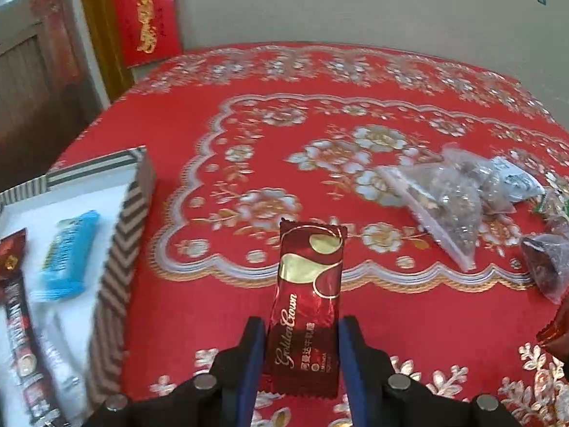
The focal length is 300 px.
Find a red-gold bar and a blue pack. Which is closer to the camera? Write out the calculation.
Red-gold bar: at (300, 362), depth: about 11.3 cm
Blue pack: at (60, 276), depth: about 15.8 cm
Depths: 11.3 < 15.8
Answer: red-gold bar
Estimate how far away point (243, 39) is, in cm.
54.4
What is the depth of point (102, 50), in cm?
47.2
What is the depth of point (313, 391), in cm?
10.9
